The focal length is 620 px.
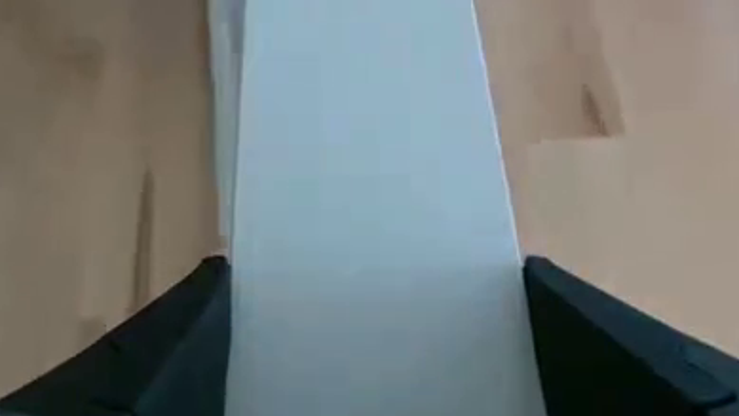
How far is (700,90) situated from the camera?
223 mm

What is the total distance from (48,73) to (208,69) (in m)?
0.05

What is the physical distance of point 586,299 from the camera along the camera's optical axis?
89mm

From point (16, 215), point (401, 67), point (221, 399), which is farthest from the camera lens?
point (16, 215)

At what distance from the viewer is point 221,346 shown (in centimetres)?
8.9

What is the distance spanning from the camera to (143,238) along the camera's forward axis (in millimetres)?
180

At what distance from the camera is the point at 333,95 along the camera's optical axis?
0.12 m

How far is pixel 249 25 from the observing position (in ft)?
0.40

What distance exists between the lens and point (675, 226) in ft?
0.67

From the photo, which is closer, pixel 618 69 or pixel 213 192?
pixel 213 192

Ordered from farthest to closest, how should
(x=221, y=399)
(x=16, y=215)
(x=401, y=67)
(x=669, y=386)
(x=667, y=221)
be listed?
1. (x=667, y=221)
2. (x=16, y=215)
3. (x=401, y=67)
4. (x=221, y=399)
5. (x=669, y=386)

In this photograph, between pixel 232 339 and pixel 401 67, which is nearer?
pixel 232 339

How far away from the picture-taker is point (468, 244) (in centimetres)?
10.5

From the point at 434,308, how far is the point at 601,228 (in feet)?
0.39

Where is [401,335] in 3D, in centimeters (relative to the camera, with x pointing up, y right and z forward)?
(-2.0, 0.5, 9.7)

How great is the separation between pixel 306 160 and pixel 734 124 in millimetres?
175

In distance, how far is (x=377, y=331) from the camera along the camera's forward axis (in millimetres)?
97

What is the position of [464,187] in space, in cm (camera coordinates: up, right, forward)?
(0.4, 1.6, 10.9)

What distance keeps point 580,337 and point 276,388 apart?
4.4 cm

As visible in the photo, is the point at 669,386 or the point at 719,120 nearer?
the point at 669,386

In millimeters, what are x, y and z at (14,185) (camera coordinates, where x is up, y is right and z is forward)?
(7, -109, 180)

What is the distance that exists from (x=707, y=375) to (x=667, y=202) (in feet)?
0.49

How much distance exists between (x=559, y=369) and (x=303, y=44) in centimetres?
7.5
